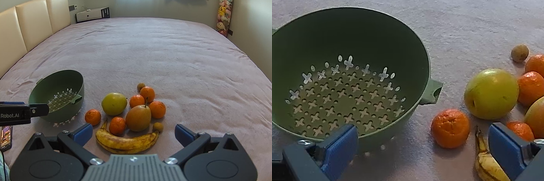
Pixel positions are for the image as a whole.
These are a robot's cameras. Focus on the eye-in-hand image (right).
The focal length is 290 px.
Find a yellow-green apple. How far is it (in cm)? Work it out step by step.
Pixel: (491, 88)
Edges: (486, 120), (496, 68)
Size in pixels = √((496 − 486)² + (120 − 68)²) = 53 px
True size ≈ 6.3 cm
Depth = focal length × true size ÷ size in pixels = 290 × 6.3 ÷ 53 = 34.5 cm
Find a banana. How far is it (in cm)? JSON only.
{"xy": [489, 169], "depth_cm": 27.7}
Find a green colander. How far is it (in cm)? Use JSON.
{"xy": [340, 73], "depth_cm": 38.2}
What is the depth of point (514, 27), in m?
0.488
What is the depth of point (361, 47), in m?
0.380
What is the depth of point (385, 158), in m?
0.305
